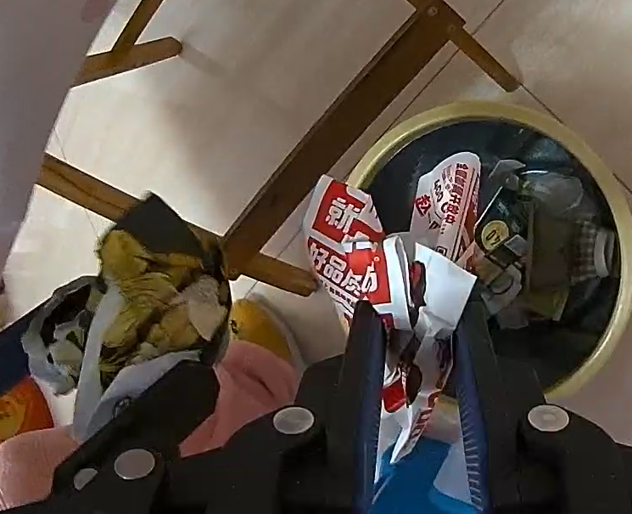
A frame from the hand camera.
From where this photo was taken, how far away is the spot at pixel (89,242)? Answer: About 1.123 meters from the camera.
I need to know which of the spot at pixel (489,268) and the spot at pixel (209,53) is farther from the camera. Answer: The spot at pixel (209,53) is further away.
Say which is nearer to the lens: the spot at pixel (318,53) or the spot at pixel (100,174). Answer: That would be the spot at pixel (318,53).
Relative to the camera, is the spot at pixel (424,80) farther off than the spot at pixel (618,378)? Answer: yep
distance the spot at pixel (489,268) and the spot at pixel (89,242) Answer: Looks like 0.917 meters.
